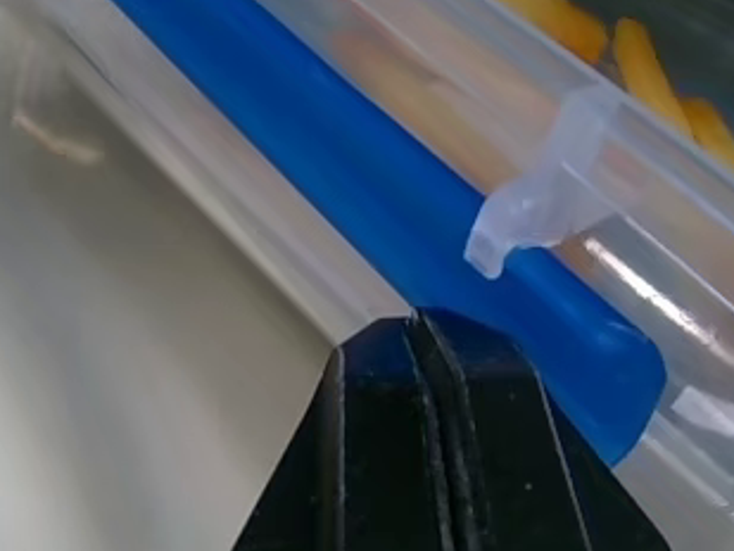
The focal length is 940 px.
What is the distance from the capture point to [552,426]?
7.0cm

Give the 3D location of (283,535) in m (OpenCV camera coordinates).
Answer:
(-0.006, 0.018, 0.064)

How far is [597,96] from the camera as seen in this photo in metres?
0.108

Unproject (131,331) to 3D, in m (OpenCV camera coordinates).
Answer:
(-0.054, 0.013, 0.216)

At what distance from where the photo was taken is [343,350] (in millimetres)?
88

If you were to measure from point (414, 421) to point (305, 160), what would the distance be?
0.075 m

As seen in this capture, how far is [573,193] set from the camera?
4.33 inches

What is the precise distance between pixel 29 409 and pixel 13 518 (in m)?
0.027

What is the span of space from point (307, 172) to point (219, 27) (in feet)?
0.097

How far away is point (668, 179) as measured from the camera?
0.338ft

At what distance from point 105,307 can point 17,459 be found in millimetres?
46

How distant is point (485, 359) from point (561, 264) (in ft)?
0.124

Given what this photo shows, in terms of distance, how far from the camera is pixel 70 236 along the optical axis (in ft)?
0.771

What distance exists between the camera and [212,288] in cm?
23.0

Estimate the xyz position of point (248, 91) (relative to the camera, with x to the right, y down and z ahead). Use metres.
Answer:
(-0.018, -0.028, 0.145)

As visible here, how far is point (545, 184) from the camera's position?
0.364 ft

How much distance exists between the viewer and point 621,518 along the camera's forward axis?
0.065 metres
